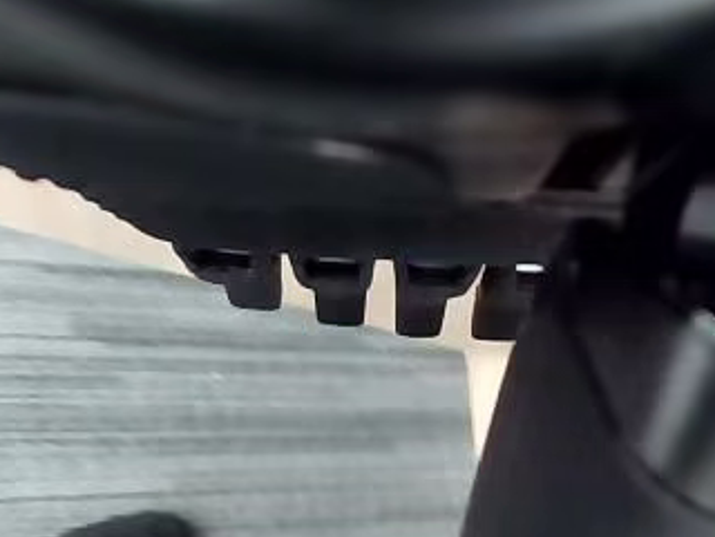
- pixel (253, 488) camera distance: 0.565 meters
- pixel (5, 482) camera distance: 0.517 meters
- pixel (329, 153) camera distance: 0.052 meters
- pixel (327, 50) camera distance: 0.044 meters
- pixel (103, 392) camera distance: 0.559 meters
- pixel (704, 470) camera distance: 0.039 meters
